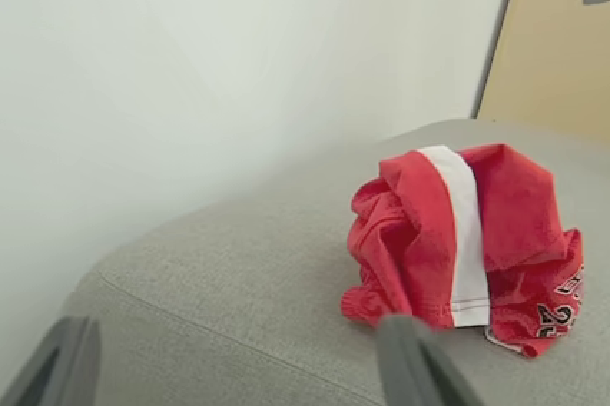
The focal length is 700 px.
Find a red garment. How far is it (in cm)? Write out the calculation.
Position in the image: (464, 248)
Opposite edges: (451, 326), (488, 144)
Span in pixels = √((488 - 451)² + (326 - 144)²) = 186 px
Physical span ≈ 12.5 cm
Distance = focal length × physical span / span in pixels = 700 × 12.5 / 186 = 47.0 cm
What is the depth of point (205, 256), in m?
0.596
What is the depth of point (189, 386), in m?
0.530
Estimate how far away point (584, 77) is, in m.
1.851
